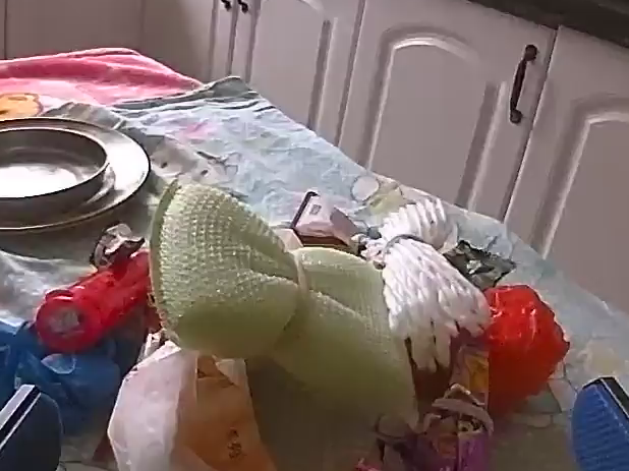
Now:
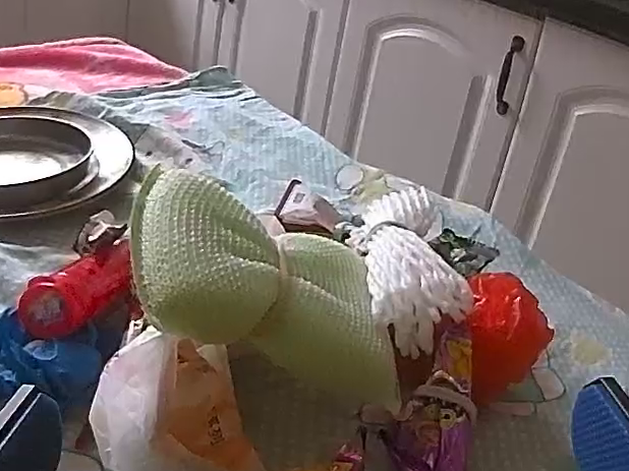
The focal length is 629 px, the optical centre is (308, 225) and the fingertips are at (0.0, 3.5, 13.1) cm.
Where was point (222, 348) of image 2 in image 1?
[241, 362]
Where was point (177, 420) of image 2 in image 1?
[197, 434]
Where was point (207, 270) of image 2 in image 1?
[227, 285]
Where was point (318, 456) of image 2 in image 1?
[336, 469]
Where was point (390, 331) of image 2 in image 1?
[407, 344]
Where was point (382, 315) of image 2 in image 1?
[399, 329]
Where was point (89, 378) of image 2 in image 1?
[107, 391]
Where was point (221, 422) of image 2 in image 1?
[240, 436]
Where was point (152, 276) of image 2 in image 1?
[171, 291]
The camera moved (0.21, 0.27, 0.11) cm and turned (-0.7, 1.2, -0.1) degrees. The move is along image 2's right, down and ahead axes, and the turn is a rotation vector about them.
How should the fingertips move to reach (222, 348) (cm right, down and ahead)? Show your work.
In image 1: (241, 362)
Lens distortion: small
Corrected for the turn = (241, 362) rotated by (0.7, -1.2, 0.1) degrees = (228, 354)
Parallax in x = 228 − 222 = 6 px, too small to triangulate
Depth ≈ 25.4 cm
Right of the camera ≈ -3.6 cm
Down from the camera ≈ 5.1 cm
From the fingertips = (right, down, depth) − fingertips = (-3.6, 5.1, 25.4) − (0.0, 3.5, 13.1) = (-3.6, 1.6, 12.3) cm
Would the fingertips close on that exact spot? no
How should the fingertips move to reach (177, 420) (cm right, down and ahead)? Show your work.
In image 1: (197, 434)
Lens distortion: small
Corrected for the turn = (197, 434) rotated by (0.7, -1.2, 0.1) degrees = (183, 426)
Parallax in x = 183 − 177 = 6 px, too small to triangulate
Depth ≈ 21.1 cm
Right of the camera ≈ -4.6 cm
Down from the camera ≈ 6.9 cm
From the fingertips = (right, down, depth) − fingertips = (-4.6, 6.9, 21.1) − (0.0, 3.5, 13.1) = (-4.6, 3.4, 8.0) cm
Would the fingertips close on that exact spot? no
